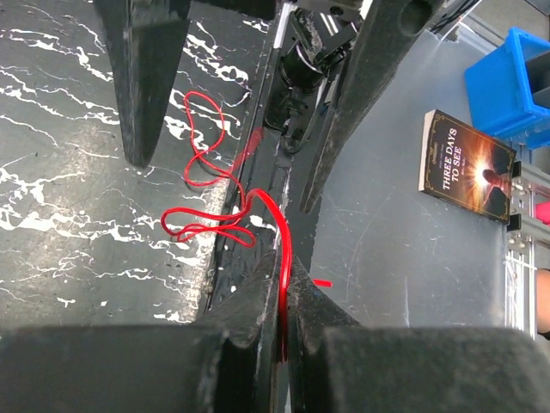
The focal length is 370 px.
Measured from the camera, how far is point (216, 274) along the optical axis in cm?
44.1

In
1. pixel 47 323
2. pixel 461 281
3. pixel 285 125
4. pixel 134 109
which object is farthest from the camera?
pixel 461 281

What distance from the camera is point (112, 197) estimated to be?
41.3 cm

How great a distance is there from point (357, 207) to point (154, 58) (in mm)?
442

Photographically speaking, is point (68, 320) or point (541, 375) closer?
point (541, 375)

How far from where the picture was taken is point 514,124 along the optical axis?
0.621 m

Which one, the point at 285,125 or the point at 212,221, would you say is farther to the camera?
the point at 285,125

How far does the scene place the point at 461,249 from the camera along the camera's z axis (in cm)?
61.2

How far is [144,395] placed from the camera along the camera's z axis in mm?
30

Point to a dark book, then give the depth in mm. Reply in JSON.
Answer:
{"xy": [467, 169], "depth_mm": 640}

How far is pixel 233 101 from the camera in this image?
19.56 inches

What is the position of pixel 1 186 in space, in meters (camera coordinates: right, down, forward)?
(-0.272, -0.020, 0.375)

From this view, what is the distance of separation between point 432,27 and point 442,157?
0.884ft

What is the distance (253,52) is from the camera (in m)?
0.526

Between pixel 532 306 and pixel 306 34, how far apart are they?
618 millimetres

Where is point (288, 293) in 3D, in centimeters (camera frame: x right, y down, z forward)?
(0.4, 2.3, 9.7)

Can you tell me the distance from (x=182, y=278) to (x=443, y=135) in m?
0.488

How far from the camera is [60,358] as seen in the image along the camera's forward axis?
0.105 feet
